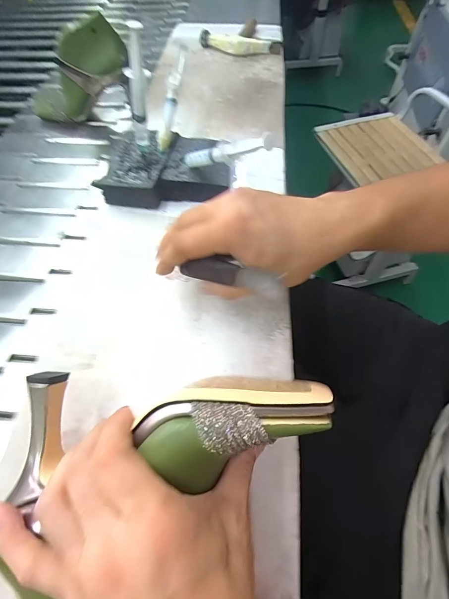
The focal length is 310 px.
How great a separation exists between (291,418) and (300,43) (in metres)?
2.498

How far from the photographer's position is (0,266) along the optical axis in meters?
0.449

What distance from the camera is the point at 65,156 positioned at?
23.25 inches

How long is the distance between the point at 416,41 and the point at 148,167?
183.7 cm

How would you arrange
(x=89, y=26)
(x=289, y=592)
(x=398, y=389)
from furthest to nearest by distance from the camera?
(x=89, y=26) → (x=398, y=389) → (x=289, y=592)

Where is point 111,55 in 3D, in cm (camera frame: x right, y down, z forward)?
(-19.8, -42.7, 54.8)

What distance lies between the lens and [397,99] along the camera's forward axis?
1.547m

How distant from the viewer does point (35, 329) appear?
393 mm

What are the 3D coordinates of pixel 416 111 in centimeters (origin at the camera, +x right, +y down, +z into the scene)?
(73.7, -72.1, 120.2)

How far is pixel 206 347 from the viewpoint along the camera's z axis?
315mm

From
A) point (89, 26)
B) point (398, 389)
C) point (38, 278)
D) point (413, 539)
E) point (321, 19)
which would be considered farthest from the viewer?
point (321, 19)

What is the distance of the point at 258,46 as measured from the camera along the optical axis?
643 mm

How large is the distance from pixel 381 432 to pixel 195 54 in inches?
30.68

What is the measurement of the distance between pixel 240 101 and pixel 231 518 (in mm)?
607

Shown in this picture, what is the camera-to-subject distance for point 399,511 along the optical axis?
32.5cm

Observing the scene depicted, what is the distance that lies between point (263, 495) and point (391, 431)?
7.95 inches

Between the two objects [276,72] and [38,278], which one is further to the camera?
[276,72]

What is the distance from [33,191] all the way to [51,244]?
0.138 m

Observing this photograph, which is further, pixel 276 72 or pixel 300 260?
pixel 276 72

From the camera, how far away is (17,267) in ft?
1.471

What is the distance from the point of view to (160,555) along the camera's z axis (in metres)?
0.145

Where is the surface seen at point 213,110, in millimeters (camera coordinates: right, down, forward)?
(-18, -324, 538)

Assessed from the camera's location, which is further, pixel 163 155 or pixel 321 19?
pixel 321 19
